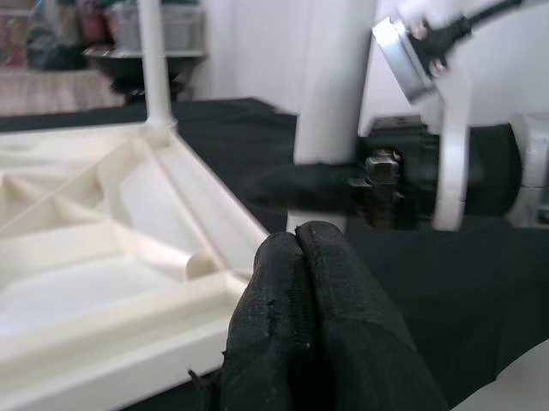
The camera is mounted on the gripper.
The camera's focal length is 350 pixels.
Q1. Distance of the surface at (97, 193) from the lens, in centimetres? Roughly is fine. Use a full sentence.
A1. The z-distance from the camera to the surface at (97, 193) is 38 centimetres.

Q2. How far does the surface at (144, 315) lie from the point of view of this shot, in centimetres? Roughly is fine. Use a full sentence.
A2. From the lens, the surface at (144, 315) is about 20 centimetres away.

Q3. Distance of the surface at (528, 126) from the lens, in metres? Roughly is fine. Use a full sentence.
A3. The estimated depth of the surface at (528, 126) from the camera is 0.15 metres.

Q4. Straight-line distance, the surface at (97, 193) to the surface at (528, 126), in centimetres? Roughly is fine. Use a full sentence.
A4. The direct distance between the surface at (97, 193) and the surface at (528, 126) works out to 38 centimetres.

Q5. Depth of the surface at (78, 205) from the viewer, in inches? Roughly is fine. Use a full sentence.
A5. The surface at (78, 205) appears at a camera distance of 13 inches.

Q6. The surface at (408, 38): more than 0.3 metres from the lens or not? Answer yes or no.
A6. No

